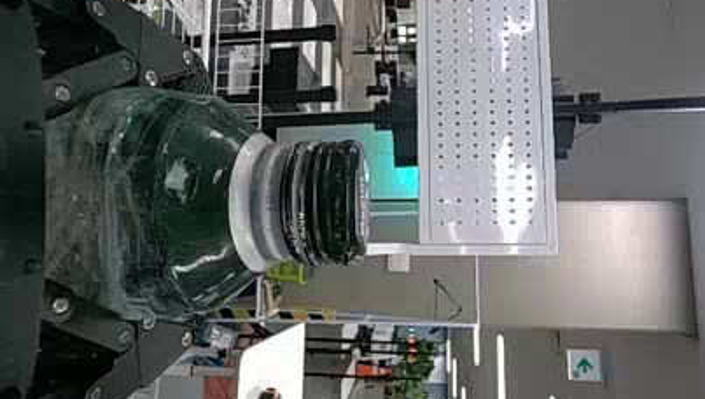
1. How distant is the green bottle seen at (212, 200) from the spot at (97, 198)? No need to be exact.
0.03 m.
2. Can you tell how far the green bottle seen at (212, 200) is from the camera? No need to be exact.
0.10 m.
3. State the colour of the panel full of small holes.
The panel with the small holes is white.
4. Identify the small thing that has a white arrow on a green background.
It is a sign, which looks like an exit sign.
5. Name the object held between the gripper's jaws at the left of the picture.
A bottle
